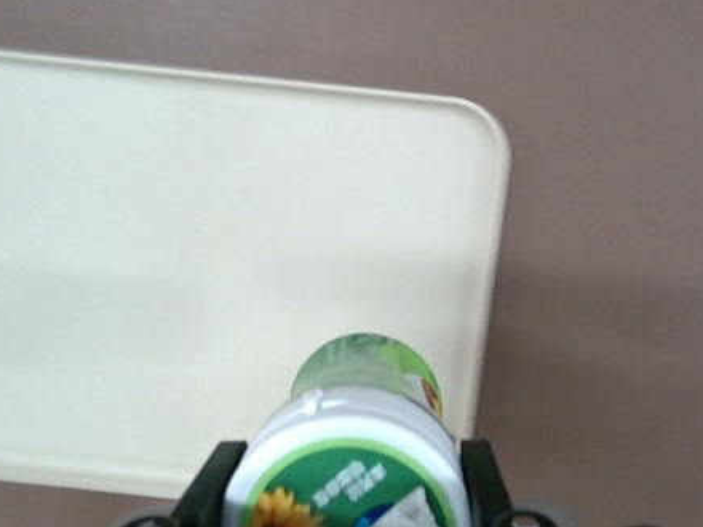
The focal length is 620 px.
Q1. i need the depth for the tray at column 146, row 265
(in metres) No need to be exact.
A1. About 0.39 meters.

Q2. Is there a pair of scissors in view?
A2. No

Q3. Is the spot at pixel column 296, row 87 at a shallower depth than the spot at column 349, row 505? Answer yes or no.
A3. No

Q4. Camera distance of the spot at pixel column 574, row 149, in metres? No need to be exact.
A4. Depth: 0.35 meters.

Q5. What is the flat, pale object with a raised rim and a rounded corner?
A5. A tray

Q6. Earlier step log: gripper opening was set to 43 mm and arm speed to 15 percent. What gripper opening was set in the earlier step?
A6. 43 mm

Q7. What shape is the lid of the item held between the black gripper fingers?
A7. The lid is round, like a disc.

Q8. Estimate how far from the lens the spot at pixel column 397, row 187 is. (in metres) No need to be exact.
A8. About 0.37 meters from the camera.

